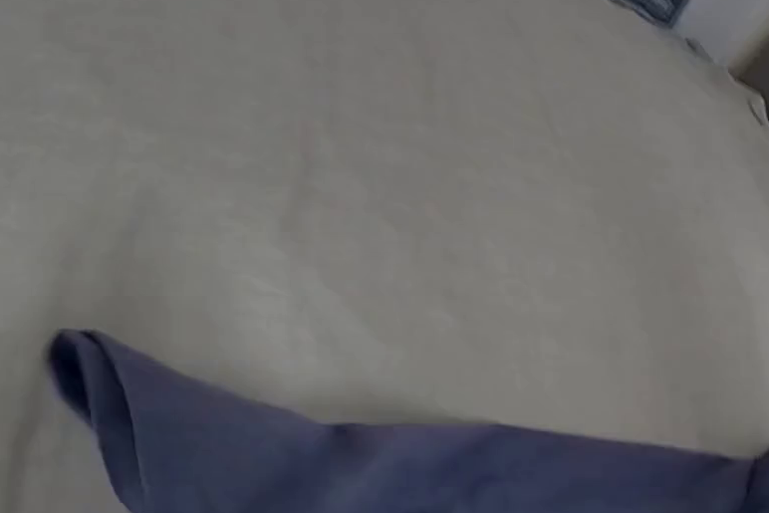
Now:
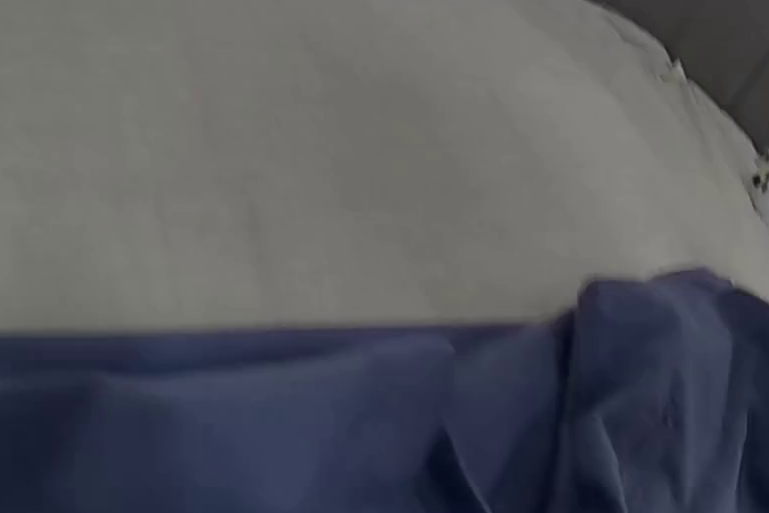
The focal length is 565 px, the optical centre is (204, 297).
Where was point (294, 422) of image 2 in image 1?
[652, 502]
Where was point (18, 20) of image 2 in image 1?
[492, 165]
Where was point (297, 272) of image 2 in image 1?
[641, 414]
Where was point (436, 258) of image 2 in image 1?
[690, 412]
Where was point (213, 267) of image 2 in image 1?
[613, 405]
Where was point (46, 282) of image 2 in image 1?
[556, 404]
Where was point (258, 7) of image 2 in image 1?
[611, 176]
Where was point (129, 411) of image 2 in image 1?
[608, 488]
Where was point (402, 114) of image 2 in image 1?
[685, 297]
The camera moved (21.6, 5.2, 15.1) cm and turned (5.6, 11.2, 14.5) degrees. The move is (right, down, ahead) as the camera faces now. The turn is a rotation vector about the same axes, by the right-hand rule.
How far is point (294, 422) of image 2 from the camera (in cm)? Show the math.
Match in image 1: (652, 502)
Lens distortion: too large to triangulate
Estimated depth ≈ 14.2 cm
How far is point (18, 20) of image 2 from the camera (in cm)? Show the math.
Match in image 1: (492, 165)
Lens distortion: too large to triangulate
Estimated depth ≈ 28.0 cm
